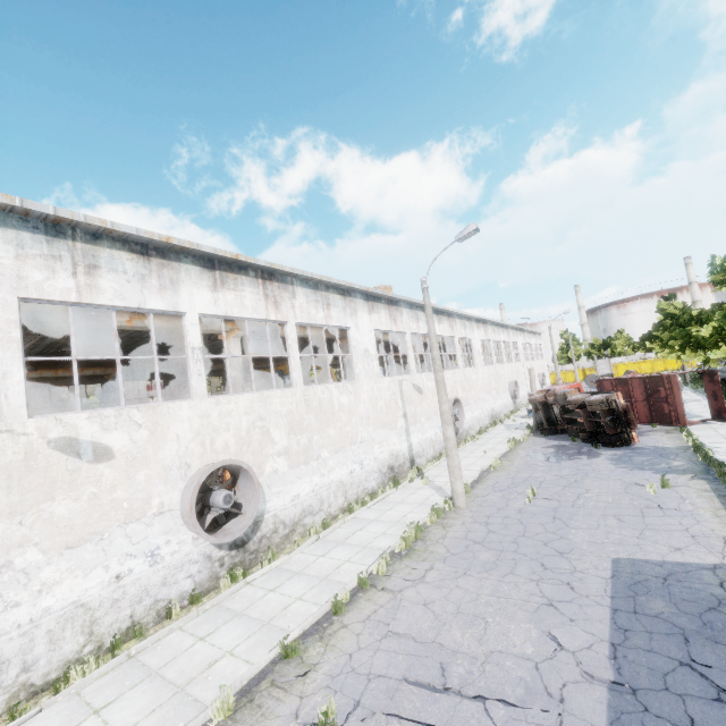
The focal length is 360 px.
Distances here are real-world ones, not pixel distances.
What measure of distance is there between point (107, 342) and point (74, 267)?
1544cm

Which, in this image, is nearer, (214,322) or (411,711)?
(411,711)

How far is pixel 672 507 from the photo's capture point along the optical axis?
11.0 m

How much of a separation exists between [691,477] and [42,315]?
22.0m

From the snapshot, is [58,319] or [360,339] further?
[360,339]

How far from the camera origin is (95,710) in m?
6.49

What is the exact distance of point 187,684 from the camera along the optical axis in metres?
6.79

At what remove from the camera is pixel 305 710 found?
19.2ft

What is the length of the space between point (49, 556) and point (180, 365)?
20.1m

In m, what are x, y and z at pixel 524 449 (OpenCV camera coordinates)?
(9.62, 5.16, 21.59)

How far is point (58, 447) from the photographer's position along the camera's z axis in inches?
313

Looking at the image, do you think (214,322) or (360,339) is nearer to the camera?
(214,322)

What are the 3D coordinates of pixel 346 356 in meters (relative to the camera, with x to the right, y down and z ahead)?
(-0.99, -0.38, 21.95)

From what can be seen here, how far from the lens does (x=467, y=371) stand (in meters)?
29.8

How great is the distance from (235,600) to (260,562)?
60.5 inches

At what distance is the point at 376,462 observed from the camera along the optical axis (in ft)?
57.1

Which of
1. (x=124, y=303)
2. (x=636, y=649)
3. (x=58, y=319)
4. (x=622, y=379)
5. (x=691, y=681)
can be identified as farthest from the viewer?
(x=622, y=379)

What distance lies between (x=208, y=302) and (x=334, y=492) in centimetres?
872

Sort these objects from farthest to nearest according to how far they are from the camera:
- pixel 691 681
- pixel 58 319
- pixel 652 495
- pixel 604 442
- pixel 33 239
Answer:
pixel 604 442 → pixel 652 495 → pixel 58 319 → pixel 33 239 → pixel 691 681

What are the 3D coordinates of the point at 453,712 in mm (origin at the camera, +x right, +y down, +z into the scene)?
(1335, 5182, 5375)

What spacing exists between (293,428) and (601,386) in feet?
77.1

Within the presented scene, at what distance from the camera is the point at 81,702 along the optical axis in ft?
21.9

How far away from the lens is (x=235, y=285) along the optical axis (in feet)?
40.9
